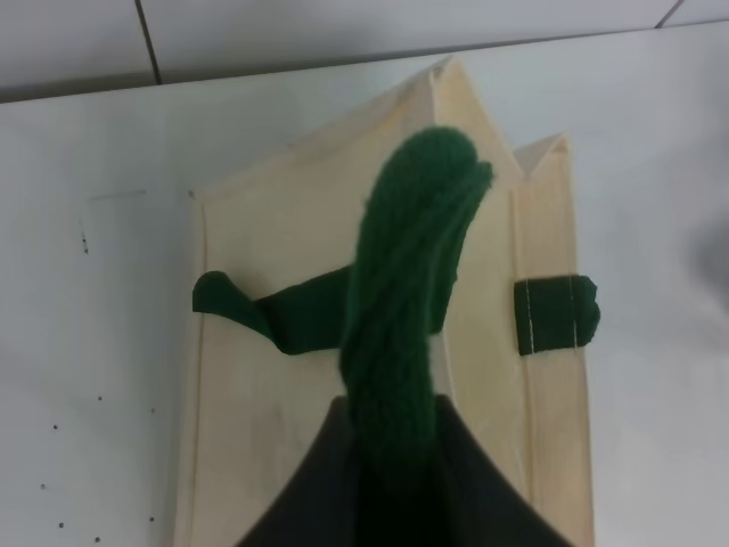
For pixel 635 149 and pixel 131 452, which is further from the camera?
pixel 635 149

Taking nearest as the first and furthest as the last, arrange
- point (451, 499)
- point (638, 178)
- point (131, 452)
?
point (451, 499), point (131, 452), point (638, 178)

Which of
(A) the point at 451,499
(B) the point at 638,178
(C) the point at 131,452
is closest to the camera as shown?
(A) the point at 451,499

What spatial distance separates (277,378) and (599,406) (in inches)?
9.14

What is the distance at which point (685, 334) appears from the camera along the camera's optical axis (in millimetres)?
524

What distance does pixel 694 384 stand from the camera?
51.5cm

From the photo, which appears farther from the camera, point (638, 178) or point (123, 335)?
point (638, 178)

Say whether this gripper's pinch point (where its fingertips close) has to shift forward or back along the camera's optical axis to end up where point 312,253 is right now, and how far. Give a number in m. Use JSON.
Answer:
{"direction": "forward", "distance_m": 0.311}

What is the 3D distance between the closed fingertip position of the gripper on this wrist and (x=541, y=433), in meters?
0.37

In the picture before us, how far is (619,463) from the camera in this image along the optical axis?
1.601 ft

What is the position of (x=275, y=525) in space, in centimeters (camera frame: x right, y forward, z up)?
(-1.1, 8.2, -2.9)

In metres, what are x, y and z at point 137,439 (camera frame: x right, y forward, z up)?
(-0.145, 0.433, -0.101)

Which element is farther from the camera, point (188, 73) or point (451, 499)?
point (188, 73)

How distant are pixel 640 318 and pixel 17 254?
0.44 m

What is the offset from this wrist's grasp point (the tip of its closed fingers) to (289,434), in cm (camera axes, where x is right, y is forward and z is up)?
(-5.3, 30.3, -6.7)

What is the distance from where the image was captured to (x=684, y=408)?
0.51 meters

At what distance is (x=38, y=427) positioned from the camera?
42.6 cm

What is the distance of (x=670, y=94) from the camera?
574 mm

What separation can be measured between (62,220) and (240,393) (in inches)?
6.47

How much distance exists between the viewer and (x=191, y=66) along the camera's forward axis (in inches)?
20.16

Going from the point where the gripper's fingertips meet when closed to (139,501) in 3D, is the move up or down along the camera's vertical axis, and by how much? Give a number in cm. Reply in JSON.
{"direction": "down", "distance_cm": 10.7}

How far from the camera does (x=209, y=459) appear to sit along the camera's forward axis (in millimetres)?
429

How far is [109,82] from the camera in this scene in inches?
20.04

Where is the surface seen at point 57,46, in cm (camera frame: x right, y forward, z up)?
(-20.6, 46.0, 15.2)

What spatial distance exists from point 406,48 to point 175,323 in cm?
27.7

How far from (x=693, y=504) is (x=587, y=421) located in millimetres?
100

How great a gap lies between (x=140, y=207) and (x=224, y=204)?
0.06 metres
